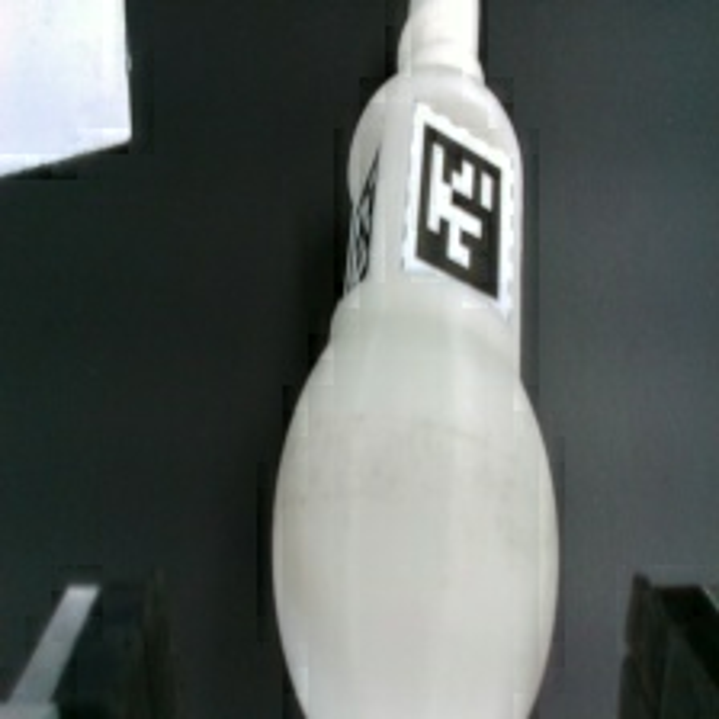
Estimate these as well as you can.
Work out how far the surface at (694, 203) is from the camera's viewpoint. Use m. about 0.167m
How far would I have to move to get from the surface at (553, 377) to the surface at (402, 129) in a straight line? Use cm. about 6.9cm
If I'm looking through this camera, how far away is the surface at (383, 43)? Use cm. about 16.9cm
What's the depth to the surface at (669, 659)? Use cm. about 7.2cm
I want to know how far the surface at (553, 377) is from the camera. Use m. about 0.154m
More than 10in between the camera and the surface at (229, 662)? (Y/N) N
